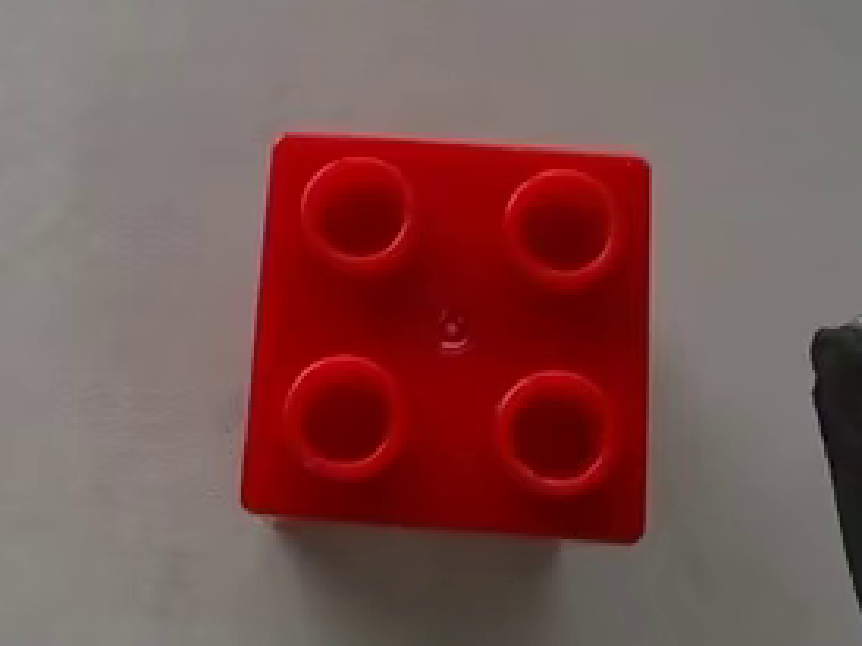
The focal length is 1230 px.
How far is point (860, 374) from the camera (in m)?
0.09
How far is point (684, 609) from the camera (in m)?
0.12
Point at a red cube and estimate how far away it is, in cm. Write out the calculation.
Location: (449, 349)
Endpoints: (259, 323), (647, 349)
Size in the image = sqrt((647 - 259)^2 + (349 - 323)^2) = 389 px
Real size: about 3.2 cm
Distance from the camera = focal length * real size / size in the image = 1230 * 3.2 / 389 = 10.1 cm
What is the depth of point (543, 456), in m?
0.10
